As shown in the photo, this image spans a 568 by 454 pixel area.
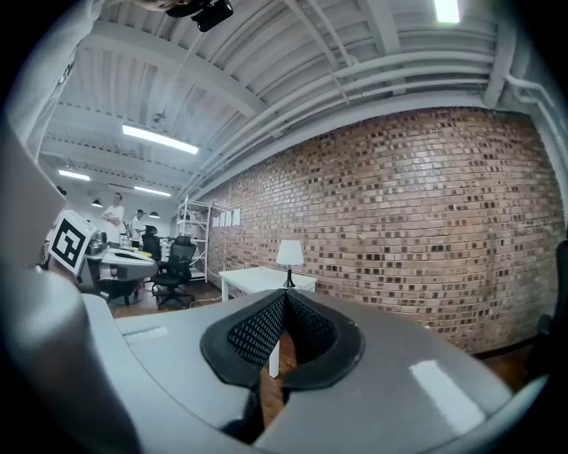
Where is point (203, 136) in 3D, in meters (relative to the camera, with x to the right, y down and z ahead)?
(-1.571, -1.665, 2.058)

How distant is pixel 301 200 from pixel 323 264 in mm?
725

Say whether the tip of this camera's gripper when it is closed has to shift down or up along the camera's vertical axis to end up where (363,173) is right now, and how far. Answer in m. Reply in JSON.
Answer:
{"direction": "up", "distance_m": 0.514}

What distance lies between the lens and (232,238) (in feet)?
7.45

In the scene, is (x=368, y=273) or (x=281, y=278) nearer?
(x=368, y=273)

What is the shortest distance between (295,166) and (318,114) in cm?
80.1

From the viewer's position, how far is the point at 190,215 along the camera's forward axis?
270.7cm

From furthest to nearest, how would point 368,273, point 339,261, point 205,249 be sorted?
point 205,249
point 339,261
point 368,273

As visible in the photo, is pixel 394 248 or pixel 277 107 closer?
pixel 394 248

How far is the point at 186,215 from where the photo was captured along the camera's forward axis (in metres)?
2.83

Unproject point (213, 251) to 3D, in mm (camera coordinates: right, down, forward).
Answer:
(-1595, 627, 2709)

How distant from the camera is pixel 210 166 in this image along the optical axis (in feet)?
9.07

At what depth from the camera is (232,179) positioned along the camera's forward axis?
256.3 cm

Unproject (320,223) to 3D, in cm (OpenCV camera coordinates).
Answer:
(34.9, 0.9, 130.9)

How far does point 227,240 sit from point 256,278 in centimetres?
144.6

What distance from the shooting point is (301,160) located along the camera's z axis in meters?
1.56

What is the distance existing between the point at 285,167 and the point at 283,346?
6.913 ft

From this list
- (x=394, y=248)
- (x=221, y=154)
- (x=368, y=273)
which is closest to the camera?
(x=394, y=248)

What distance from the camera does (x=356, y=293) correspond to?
100.9cm

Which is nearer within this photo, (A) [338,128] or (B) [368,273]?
(B) [368,273]

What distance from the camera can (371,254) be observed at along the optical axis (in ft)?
3.24

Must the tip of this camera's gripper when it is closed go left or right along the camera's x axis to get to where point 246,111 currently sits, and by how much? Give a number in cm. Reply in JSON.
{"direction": "left", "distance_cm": 49.6}

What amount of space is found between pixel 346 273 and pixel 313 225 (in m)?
0.56

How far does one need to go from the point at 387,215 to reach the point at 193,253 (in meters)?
2.74

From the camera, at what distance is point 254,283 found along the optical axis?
103.5 cm

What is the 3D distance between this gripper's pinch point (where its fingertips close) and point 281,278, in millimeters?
1209

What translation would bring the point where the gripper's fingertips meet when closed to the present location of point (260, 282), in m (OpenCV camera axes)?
(-0.210, 0.456, 0.973)
